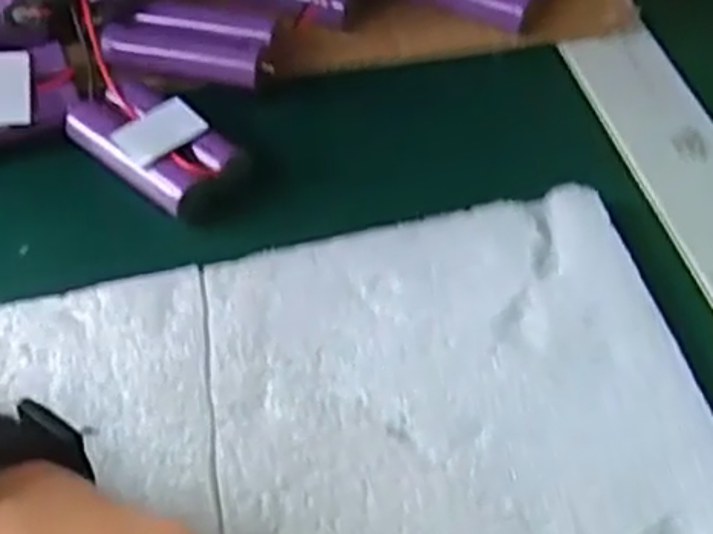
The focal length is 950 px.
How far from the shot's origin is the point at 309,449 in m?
0.281

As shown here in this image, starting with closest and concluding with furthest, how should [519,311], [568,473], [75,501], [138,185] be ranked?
[75,501]
[568,473]
[519,311]
[138,185]

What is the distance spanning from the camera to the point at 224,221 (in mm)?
343

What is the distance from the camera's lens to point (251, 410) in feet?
0.943

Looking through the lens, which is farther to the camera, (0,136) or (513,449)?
(0,136)

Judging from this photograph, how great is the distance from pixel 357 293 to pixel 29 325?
10.7 centimetres

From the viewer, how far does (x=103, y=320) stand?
31.4cm

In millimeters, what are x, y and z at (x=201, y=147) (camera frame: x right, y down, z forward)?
(-58, -45, 354)

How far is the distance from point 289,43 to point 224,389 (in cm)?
15.8

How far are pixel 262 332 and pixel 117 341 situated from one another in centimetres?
4.7

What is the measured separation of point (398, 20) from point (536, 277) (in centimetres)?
14.3

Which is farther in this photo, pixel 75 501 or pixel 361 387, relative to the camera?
pixel 361 387

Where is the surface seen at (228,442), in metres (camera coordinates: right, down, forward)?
(-0.037, 0.051, 0.281)

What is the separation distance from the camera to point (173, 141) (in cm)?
34.6

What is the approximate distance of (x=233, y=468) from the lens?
275 mm

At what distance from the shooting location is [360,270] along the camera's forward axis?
31.9 cm

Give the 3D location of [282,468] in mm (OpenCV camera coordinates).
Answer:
(-21, 58, 276)

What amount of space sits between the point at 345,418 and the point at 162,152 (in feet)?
0.411

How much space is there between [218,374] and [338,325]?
0.135ft

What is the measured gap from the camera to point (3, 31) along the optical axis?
1.203 feet

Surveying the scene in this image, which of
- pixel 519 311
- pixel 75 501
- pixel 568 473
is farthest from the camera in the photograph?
pixel 519 311

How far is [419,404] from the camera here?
11.32 inches

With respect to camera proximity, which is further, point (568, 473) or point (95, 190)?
point (95, 190)
